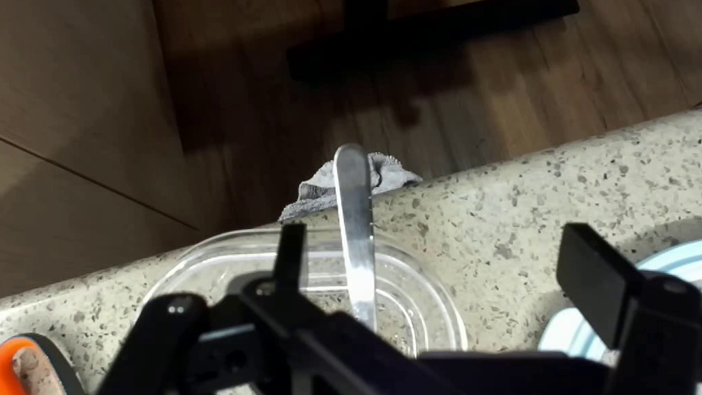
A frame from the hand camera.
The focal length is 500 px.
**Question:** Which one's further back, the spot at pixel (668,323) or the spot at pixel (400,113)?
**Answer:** The spot at pixel (400,113)

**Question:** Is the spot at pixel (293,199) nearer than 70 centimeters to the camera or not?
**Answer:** No

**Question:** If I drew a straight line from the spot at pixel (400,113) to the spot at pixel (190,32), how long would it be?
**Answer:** 53.5 centimeters

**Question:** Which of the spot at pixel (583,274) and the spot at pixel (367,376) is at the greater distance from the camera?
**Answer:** The spot at pixel (583,274)

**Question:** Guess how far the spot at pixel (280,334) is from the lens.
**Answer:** 9.8 centimeters

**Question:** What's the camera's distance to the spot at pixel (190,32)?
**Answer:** 118.4 centimeters

